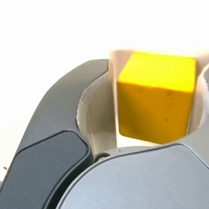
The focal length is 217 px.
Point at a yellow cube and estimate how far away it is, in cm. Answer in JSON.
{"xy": [157, 97], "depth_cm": 11.1}
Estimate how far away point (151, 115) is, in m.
0.117
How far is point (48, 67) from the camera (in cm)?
18.3
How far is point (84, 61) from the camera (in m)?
0.166
